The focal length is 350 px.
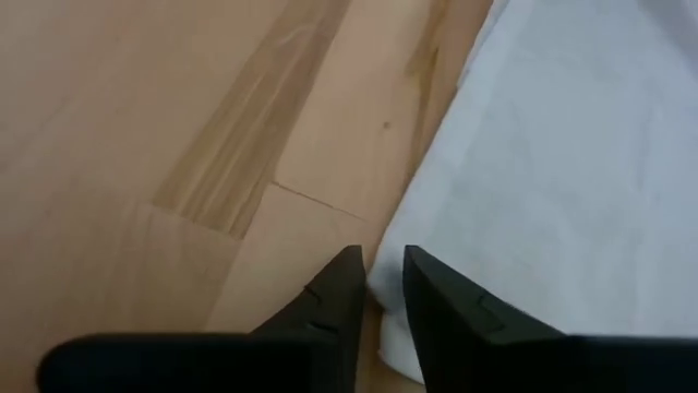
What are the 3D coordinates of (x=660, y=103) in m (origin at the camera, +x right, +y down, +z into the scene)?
(0.173, -0.053, 0.195)

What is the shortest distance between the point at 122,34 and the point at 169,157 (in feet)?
0.140

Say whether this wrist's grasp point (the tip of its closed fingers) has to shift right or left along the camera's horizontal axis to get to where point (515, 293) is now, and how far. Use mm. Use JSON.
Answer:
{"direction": "right", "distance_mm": 45}

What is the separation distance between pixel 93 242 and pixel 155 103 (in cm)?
4.1

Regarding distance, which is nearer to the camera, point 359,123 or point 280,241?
point 280,241

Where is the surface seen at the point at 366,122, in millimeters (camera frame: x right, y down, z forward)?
(6, -26, 123)

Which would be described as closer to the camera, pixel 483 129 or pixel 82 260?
pixel 82 260

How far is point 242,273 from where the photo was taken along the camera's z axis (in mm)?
91

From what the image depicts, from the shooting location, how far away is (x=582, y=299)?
13.0 cm

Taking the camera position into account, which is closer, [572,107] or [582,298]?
[582,298]

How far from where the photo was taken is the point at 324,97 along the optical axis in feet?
0.396

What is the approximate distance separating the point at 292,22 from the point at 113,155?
0.076 meters

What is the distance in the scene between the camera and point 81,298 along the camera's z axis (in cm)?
7.7

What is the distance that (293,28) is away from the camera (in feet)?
0.417

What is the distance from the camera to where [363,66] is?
0.132 meters

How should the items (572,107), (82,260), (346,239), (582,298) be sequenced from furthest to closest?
(572,107) > (582,298) > (346,239) > (82,260)

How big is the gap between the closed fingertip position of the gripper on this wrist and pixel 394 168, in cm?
3.1

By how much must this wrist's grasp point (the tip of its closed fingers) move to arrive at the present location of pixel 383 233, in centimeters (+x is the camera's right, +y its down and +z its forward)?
(0.0, -0.8, 0.0)

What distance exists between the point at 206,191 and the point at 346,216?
0.040m

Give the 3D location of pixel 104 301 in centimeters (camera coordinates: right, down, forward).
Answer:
(-5.4, 2.3, 7.8)

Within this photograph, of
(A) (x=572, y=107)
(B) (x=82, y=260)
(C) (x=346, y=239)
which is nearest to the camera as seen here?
(B) (x=82, y=260)

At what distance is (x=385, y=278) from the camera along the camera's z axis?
4.03 inches

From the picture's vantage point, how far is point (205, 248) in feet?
0.295

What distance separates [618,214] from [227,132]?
0.537ft

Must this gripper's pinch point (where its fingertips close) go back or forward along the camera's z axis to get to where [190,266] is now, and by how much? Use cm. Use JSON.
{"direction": "back", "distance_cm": 2.2}

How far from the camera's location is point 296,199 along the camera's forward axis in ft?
0.340

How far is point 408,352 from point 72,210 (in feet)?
0.300
